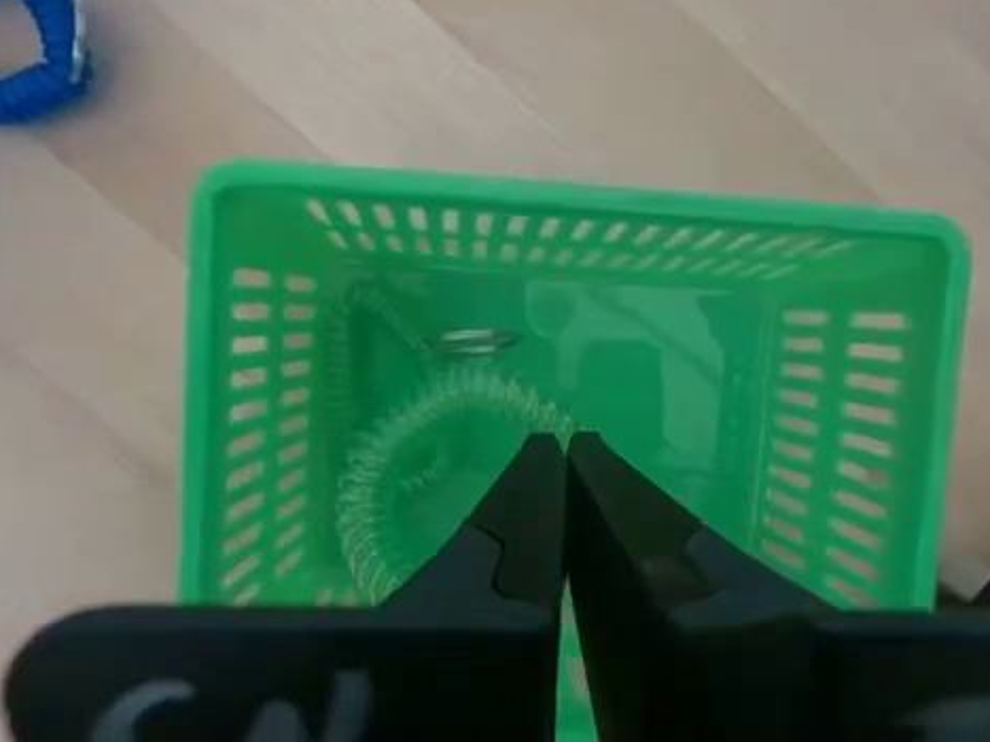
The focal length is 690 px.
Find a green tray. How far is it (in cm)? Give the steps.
Pixel: (261, 202)
Edge pixels: (185, 382), (953, 405)
Size in pixels = sqrt((953 - 185)**2 + (405 - 382)**2) = 768 px
Real size ~ 15.1 cm
Depth = focal length * real size / size in pixels = 690 * 15.1 / 768 = 13.6 cm
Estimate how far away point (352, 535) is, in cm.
18.7
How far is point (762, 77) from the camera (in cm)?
18.9
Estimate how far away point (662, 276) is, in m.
0.184
